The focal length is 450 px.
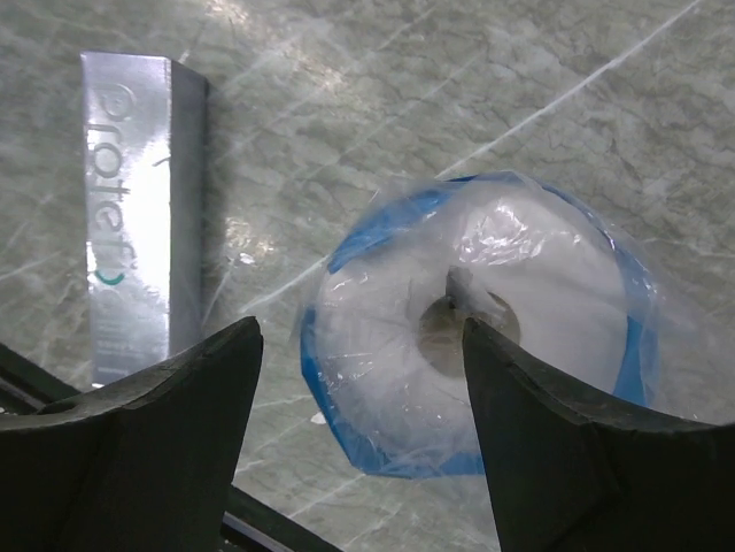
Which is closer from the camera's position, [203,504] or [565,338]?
[203,504]

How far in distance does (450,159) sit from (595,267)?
12.3 cm

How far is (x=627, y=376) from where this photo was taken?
154mm

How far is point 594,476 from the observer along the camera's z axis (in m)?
0.058

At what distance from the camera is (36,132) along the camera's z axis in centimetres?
25.2

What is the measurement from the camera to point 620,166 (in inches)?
9.51

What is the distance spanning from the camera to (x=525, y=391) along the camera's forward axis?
8.6cm

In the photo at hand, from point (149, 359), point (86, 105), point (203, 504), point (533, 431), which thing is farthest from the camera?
point (149, 359)

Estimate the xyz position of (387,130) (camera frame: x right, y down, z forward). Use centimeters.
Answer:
(0.6, -7.7, 24.3)

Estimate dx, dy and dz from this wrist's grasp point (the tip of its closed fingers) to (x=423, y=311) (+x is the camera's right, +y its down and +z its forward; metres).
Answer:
(0.021, -0.006, 0.000)

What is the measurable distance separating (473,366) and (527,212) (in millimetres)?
50

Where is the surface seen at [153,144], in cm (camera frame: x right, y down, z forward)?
(-10.6, -6.1, 21.3)

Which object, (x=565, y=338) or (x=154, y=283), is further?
(x=154, y=283)

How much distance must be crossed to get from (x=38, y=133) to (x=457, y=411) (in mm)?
270

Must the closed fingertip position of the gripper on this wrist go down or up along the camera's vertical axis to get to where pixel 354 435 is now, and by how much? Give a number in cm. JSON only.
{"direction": "down", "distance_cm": 3.7}

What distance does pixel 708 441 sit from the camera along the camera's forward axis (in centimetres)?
4.2

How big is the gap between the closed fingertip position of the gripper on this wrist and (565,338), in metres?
0.070

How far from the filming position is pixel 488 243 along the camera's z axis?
0.465 feet

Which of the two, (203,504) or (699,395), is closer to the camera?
(203,504)

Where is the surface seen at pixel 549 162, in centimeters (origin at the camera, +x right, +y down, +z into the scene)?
(9.4, -6.0, 24.3)

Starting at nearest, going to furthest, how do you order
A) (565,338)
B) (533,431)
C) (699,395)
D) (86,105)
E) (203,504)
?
(533,431)
(203,504)
(565,338)
(86,105)
(699,395)

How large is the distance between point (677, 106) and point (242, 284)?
0.839 feet

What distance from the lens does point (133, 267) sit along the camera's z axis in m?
0.224

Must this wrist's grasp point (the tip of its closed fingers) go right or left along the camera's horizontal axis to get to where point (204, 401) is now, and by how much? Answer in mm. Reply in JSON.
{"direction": "left", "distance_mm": 33}

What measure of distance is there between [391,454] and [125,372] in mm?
159

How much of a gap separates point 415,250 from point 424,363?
40 millimetres

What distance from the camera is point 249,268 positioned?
0.858ft
